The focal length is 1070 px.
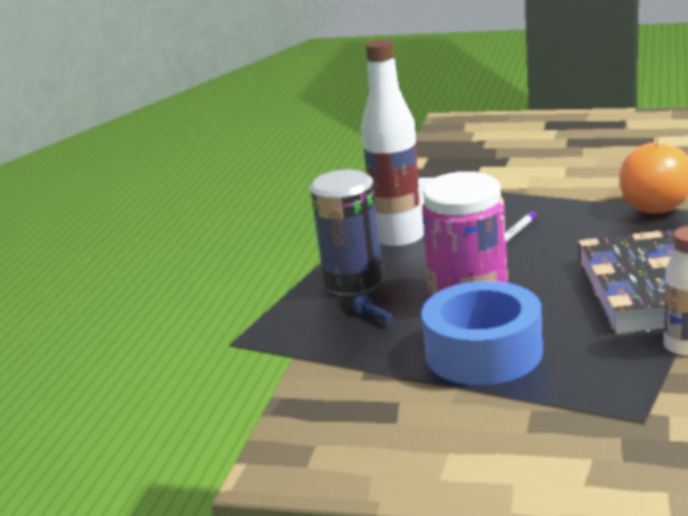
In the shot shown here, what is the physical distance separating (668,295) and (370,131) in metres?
0.395

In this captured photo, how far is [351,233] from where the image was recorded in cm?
112.1

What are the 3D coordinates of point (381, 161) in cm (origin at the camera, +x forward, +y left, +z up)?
(121.2, -4.2, 10.8)

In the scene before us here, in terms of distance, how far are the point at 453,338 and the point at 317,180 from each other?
0.264m

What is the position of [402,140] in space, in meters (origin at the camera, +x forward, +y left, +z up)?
(1.204, -0.065, 0.130)

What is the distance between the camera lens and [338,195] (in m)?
1.103

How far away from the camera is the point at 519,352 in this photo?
96.8 centimetres

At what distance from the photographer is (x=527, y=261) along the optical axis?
3.873ft

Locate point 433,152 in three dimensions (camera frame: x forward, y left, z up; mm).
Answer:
(1518, -127, 149)

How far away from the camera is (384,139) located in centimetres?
119.9

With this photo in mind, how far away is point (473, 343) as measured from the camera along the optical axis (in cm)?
95.6

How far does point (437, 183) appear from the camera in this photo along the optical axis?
108.6 cm

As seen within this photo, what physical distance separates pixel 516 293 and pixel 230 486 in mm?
331

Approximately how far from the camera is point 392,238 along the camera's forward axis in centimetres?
125.3

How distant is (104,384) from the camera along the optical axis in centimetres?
288.0
